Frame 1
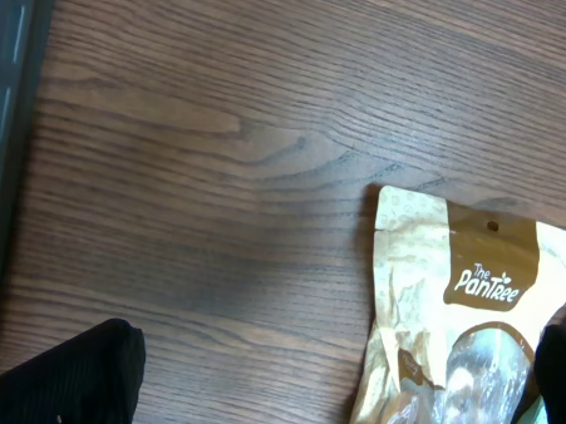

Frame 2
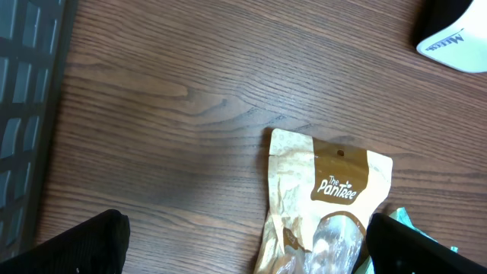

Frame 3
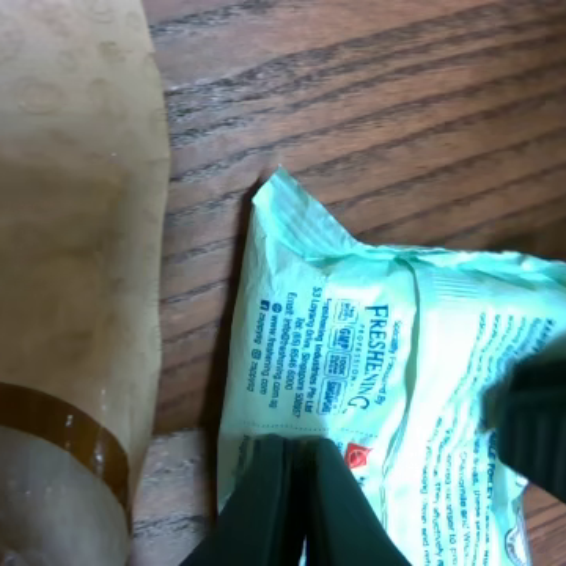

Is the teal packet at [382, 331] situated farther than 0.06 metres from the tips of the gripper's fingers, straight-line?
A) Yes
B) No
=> B
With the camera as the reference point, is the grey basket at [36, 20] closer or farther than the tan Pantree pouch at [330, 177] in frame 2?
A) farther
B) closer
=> B
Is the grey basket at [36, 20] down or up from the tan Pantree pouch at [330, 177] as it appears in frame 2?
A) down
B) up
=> B
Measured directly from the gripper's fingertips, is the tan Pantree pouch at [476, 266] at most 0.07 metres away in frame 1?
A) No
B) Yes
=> A
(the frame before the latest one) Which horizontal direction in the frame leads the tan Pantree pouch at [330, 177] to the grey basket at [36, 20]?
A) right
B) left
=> B
